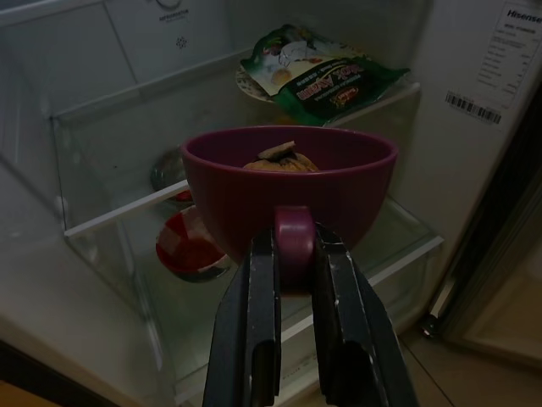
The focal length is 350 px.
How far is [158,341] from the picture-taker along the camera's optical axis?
46.4 cm

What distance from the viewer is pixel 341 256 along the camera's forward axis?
8.6cm

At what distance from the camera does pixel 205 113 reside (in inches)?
23.90

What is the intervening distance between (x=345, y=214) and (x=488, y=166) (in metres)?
0.368

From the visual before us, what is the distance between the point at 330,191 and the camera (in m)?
0.115

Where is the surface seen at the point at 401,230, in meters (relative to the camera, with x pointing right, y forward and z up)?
(0.216, 0.587, -0.051)

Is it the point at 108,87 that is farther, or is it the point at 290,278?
the point at 108,87

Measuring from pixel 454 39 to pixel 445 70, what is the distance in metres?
0.036

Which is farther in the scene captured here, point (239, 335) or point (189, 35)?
point (189, 35)

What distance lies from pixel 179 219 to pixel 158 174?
0.365ft

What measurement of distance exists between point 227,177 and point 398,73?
0.375 m

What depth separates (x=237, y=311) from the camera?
0.242 ft

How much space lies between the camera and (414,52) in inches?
16.77

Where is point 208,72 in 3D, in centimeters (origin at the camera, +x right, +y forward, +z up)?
(-11.2, 56.8, 21.3)

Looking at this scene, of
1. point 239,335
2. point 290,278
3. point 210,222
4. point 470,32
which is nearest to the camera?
point 239,335

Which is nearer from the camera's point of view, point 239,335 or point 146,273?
point 239,335

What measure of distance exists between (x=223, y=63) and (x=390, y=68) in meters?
0.271

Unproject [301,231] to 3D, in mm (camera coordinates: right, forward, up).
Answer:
(8, 101, -9)

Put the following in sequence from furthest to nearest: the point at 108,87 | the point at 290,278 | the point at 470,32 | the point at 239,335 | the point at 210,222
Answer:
the point at 108,87
the point at 470,32
the point at 210,222
the point at 290,278
the point at 239,335

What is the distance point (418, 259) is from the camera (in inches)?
20.63

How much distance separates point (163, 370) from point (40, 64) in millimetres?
430

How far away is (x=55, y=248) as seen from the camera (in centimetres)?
29.4

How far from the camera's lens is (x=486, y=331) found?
0.603 meters
